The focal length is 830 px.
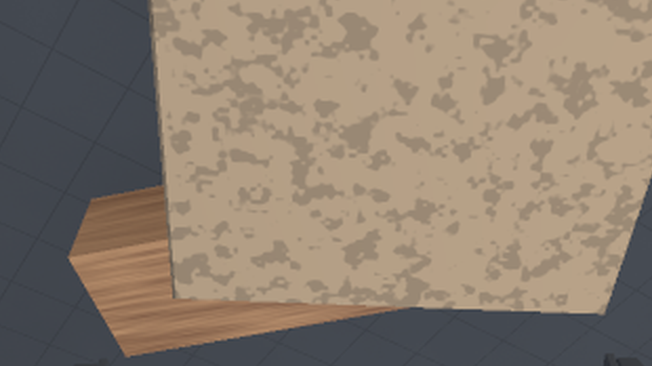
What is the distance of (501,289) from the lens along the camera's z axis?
6.63 inches

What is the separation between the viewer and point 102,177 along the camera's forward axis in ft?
0.77

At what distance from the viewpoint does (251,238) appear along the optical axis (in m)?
0.16

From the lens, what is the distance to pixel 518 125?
5.67 inches

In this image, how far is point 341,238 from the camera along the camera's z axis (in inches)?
6.33

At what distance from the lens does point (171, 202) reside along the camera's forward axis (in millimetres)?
156

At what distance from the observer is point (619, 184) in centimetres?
15.1

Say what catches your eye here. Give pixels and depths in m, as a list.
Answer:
- box [421, 30]: 0.133 m

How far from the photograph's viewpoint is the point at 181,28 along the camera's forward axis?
13.4cm
